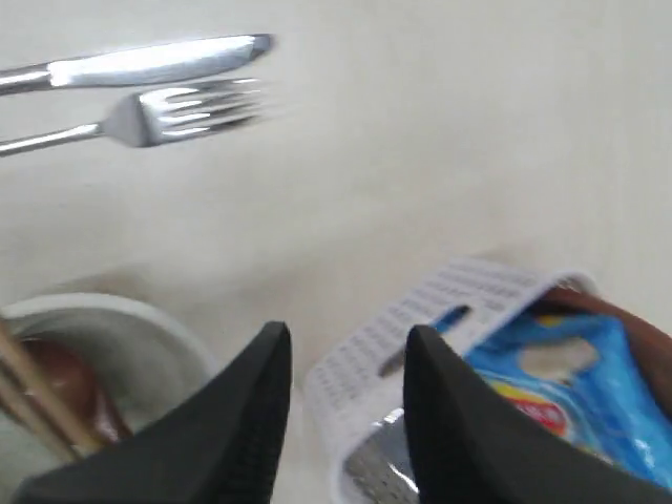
**Question:** am i right that pixel (567, 271) is further from camera than pixel (221, 104)
True or false?
**Answer:** true

**Question:** Tell me if pixel (174, 45) is beyond 40 cm from the camera. True or false?
**Answer:** false

**Question:** Tell me how far into the scene pixel (456, 429) sits, measured from the camera. Answer in centimetres.
**Answer:** 7.6 cm

**Question:** How far off is pixel (639, 33) from whoever took this picture in centimetres?
**Answer:** 34.0 cm

